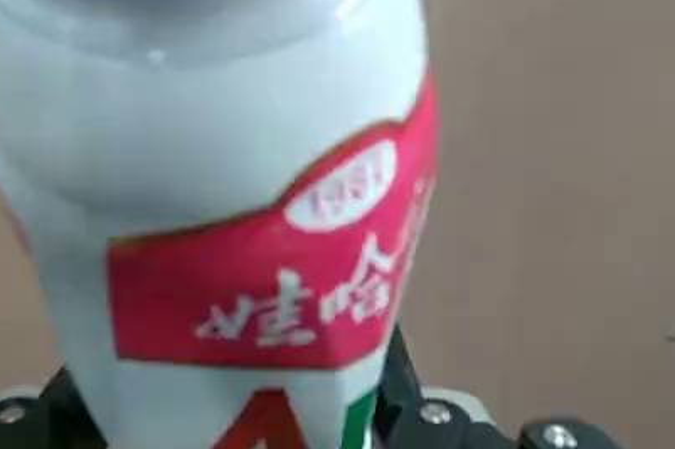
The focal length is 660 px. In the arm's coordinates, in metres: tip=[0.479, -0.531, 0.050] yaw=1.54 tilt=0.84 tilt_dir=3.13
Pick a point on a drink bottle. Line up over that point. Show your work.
Drink bottle: at (197, 111)
Where the gripper would land: (262, 417)
Error right in the picture ≈ 0.005 m (measured parallel to the ground, though from here the point appears left of the landing spot)
Error up in the picture ≈ -0.026 m (measured parallel to the ground, though from here the point appears above the landing spot)
Picture right, in the arm's axes = (cos(yaw), sin(yaw)) = (cos(1.54), sin(1.54)) = (0.031, 1.000)
Picture up, in the arm's axes = (-sin(yaw), cos(yaw)) = (-1.000, 0.031)
Move = error right × picture right + error up × picture up = 0.005 × (0.031, 1.000) + (-0.026) × (-1.000, 0.031) = (0.026, 0.004) m
Target = tip + move = (0.479, -0.531) + (0.026, 0.004) = (0.505, -0.527) m
Distance to move = √(0.026² + 0.004²) = 0.026 m
Lined up before the move (within 0.02 m)? 0.026 ≥ 0.02, so no
